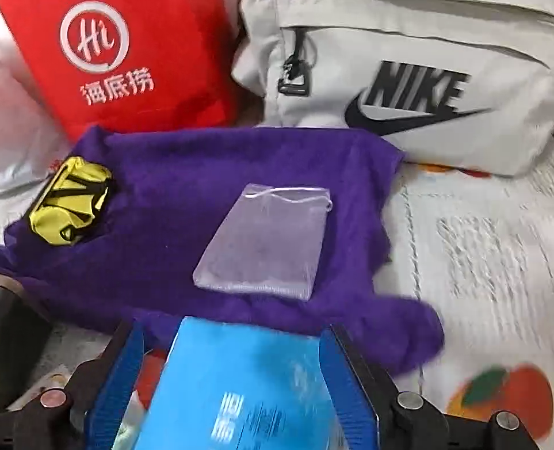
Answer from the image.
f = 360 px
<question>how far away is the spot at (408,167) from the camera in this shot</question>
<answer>0.327 m</answer>
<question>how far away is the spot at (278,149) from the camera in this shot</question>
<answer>0.334 m</answer>
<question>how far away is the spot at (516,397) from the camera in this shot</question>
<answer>0.170 m</answer>
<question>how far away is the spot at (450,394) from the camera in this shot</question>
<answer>0.183 m</answer>
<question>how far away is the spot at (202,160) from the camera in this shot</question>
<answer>0.357 m</answer>
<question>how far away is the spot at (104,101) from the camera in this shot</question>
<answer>0.360 m</answer>
